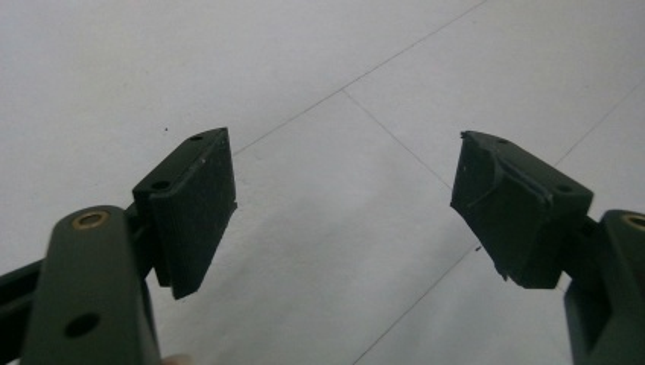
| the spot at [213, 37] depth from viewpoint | 17.4 centimetres |
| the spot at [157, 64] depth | 16.4 centimetres |
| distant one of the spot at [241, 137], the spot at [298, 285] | the spot at [241, 137] |
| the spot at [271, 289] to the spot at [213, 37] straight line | 13.4 centimetres |
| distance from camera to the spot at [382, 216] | 13.6 centimetres |
